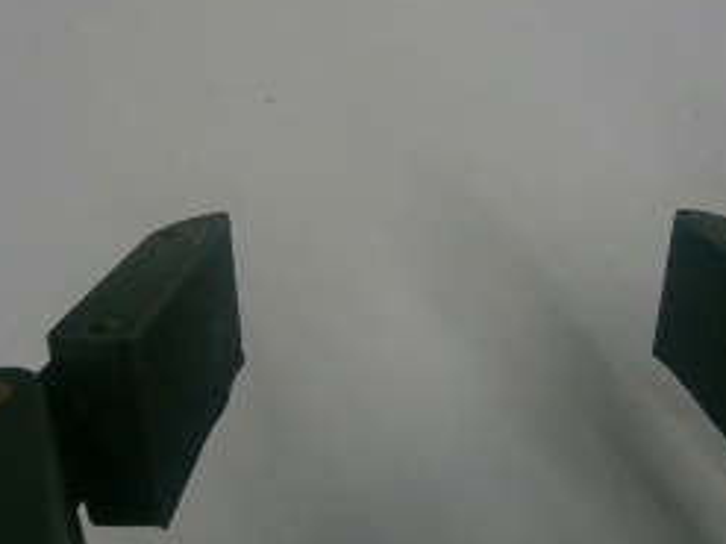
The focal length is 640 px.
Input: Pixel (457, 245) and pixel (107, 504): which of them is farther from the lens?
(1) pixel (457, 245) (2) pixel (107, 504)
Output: 1
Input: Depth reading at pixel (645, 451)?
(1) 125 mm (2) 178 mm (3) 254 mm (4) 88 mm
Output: 1
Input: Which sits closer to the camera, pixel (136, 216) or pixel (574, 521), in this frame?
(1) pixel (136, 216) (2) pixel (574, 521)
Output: 2
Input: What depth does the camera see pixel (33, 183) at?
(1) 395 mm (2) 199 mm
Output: 2
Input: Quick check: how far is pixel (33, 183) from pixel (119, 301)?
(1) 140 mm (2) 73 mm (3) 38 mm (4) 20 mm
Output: 1
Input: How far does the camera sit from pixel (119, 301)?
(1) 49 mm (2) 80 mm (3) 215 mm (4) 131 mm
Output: 2
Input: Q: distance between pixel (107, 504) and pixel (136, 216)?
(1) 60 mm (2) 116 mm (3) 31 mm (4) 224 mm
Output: 2
